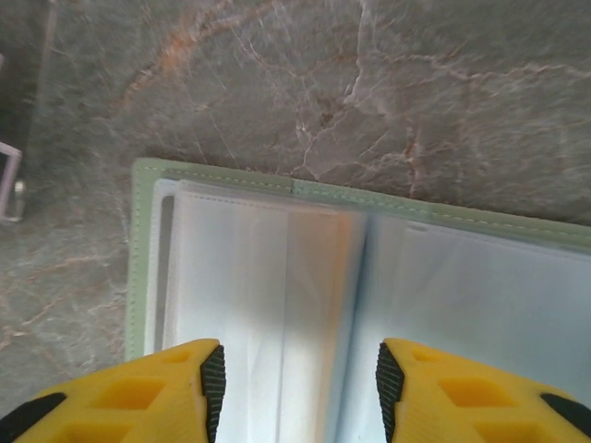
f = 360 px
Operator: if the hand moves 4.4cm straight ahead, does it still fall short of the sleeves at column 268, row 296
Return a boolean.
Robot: false
